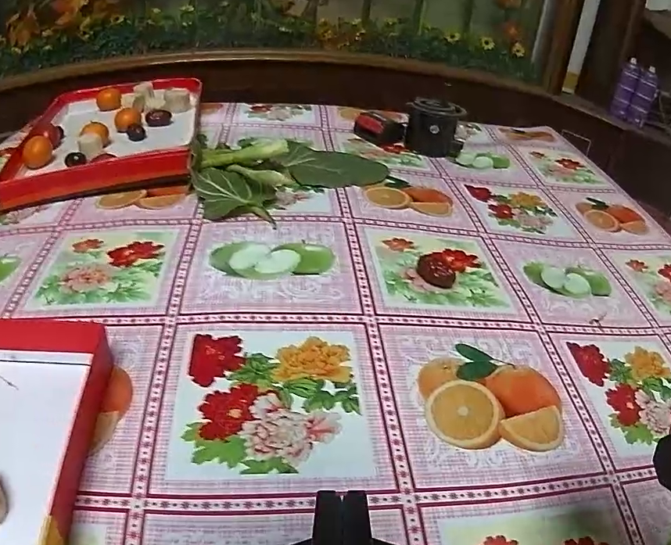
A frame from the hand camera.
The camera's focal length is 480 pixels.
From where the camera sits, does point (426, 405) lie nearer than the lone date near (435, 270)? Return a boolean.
true
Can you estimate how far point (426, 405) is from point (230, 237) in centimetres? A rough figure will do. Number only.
20
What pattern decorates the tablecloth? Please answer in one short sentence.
The tablecloth has a grid of squares printed with flowers and fruit.
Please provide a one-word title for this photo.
Produce
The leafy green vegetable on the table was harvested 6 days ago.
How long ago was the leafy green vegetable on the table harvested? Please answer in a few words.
6 days ago
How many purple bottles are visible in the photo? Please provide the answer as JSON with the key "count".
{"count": 2}
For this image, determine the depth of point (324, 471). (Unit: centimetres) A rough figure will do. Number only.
20
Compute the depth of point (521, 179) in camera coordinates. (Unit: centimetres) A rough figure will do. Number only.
54
